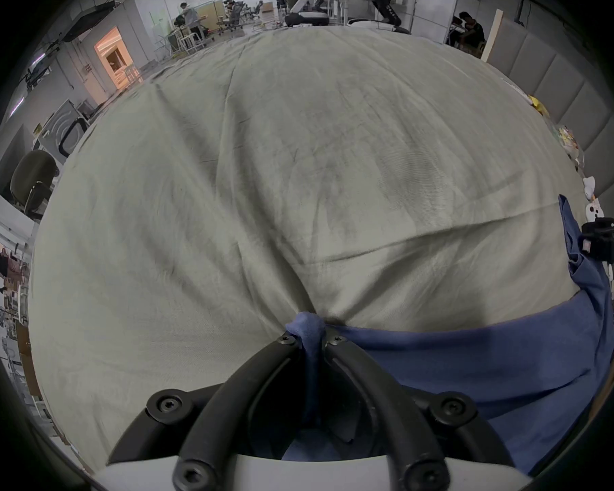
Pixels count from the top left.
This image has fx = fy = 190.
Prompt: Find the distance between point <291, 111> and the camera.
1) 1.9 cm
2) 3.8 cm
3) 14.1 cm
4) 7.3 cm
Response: 3) 14.1 cm

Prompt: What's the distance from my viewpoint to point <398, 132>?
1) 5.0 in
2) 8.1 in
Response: 1) 5.0 in

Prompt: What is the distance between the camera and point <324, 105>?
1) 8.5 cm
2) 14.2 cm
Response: 2) 14.2 cm

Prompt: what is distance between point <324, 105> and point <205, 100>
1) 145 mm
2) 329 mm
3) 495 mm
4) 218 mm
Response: 1) 145 mm

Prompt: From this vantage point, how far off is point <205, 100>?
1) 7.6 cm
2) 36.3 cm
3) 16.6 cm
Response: 3) 16.6 cm

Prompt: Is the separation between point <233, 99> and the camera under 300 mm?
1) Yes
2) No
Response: 1) Yes

